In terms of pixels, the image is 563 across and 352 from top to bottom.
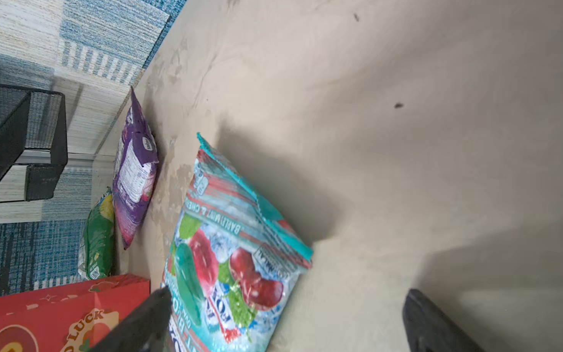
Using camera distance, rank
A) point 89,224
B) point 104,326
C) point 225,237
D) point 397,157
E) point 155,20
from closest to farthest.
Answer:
1. point 397,157
2. point 225,237
3. point 104,326
4. point 155,20
5. point 89,224

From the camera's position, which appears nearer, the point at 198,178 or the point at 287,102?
the point at 287,102

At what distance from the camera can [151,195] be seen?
34.2 centimetres

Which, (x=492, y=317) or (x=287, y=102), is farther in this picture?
(x=287, y=102)

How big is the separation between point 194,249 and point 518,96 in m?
0.177

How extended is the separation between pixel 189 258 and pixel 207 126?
11.1 cm

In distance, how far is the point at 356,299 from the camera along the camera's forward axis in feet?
0.400

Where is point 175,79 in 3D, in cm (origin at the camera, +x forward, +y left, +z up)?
(29.9, 12.4, 10.6)

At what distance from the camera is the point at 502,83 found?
0.272 ft

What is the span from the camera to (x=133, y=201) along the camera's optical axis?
32.4 centimetres

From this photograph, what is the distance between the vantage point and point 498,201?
84 millimetres

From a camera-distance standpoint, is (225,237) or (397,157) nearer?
(397,157)

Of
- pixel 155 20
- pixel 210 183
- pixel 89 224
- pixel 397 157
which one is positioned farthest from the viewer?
pixel 89 224

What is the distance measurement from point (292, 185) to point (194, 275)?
0.081 meters

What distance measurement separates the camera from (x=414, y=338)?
3.52 inches

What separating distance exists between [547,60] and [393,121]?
0.049m

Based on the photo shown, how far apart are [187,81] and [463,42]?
254mm

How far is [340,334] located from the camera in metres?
0.128

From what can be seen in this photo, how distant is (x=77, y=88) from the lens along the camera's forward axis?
482 millimetres

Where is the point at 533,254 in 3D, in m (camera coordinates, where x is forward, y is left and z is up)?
(0.078, -0.076, -0.022)

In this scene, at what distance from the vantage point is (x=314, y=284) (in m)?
0.140

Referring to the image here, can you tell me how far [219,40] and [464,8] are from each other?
7.56 inches

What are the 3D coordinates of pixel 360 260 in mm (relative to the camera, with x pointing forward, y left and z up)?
(121, -36, -36)
